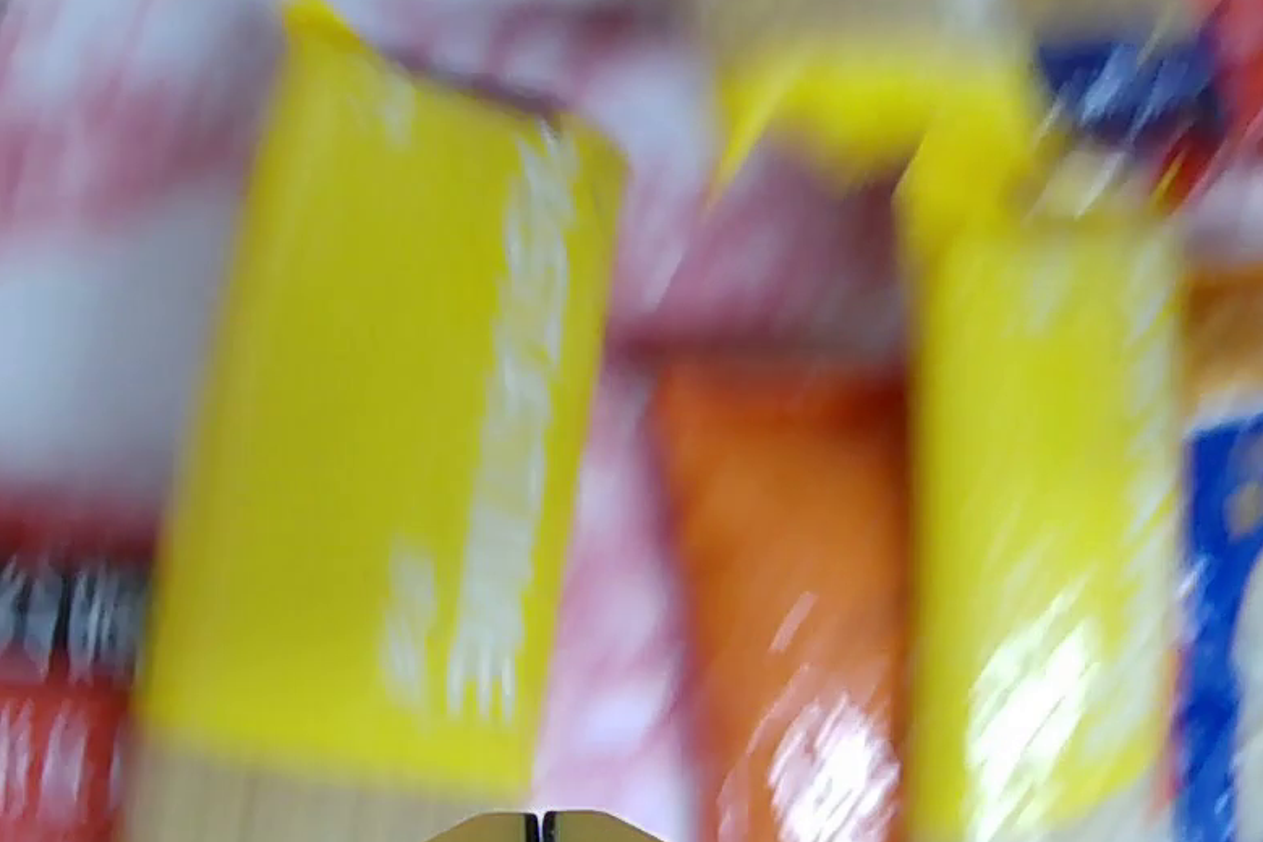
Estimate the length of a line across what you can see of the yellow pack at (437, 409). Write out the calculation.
Physical size ≈ 6.7 cm
Edges: (209, 369), (584, 436)
Size in pixels = √((584 − 209)² + (436 − 369)²) = 381 px
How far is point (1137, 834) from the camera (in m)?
0.23
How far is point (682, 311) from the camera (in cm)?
28.2
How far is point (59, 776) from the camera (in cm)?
16.7
